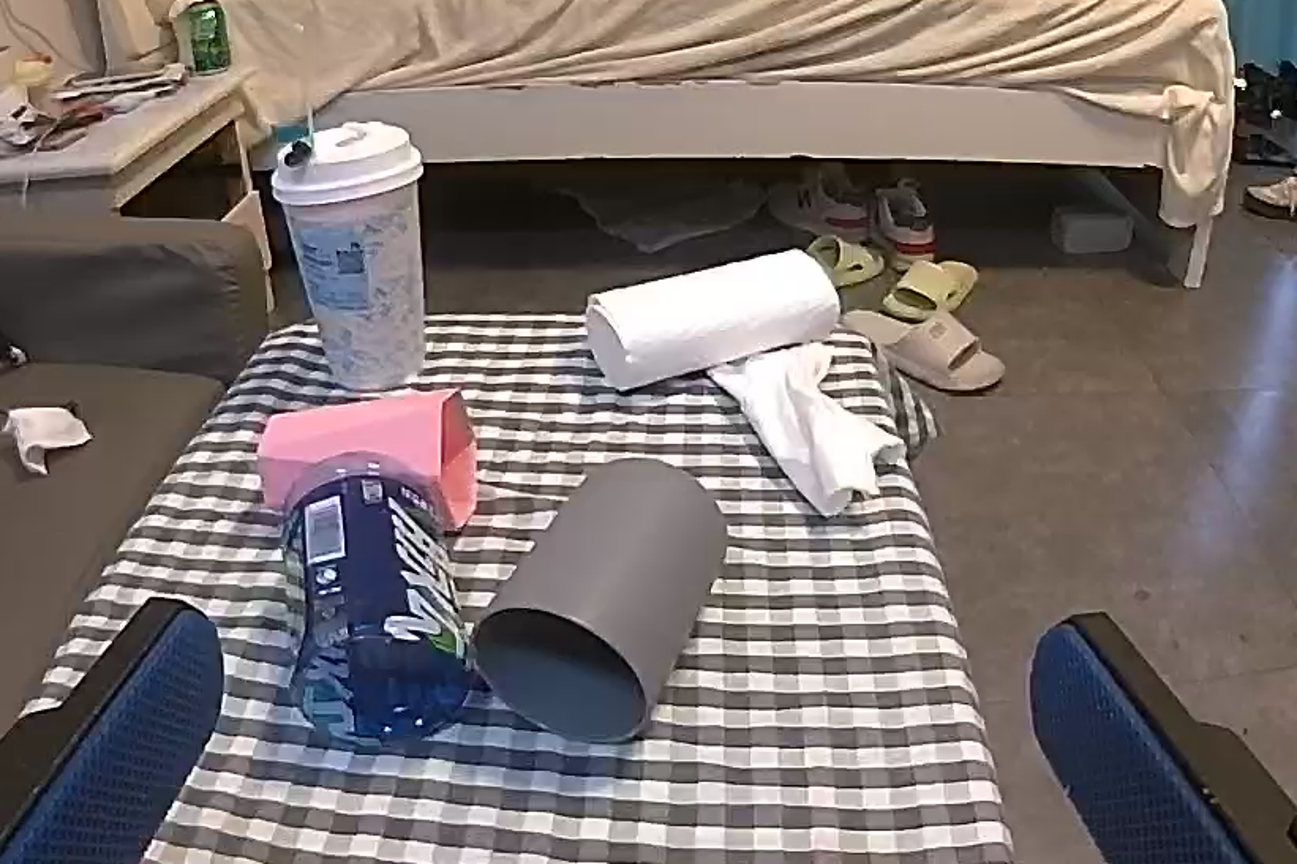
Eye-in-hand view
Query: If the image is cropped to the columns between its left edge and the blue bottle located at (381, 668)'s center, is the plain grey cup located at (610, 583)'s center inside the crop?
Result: no
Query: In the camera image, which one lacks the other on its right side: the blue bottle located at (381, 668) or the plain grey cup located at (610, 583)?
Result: the plain grey cup
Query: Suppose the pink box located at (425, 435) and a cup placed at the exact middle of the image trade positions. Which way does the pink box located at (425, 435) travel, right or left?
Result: right
